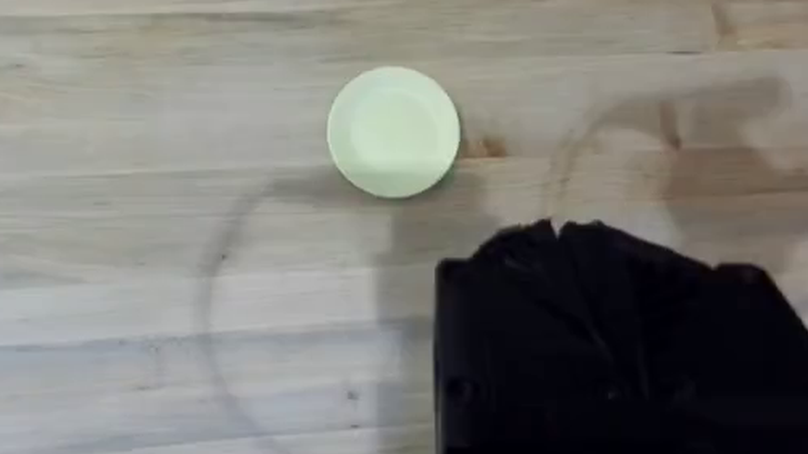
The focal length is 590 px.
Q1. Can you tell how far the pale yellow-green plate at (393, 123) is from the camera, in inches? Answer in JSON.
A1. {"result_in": 20.2}

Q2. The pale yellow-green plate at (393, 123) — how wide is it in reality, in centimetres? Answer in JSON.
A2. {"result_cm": 11.5}

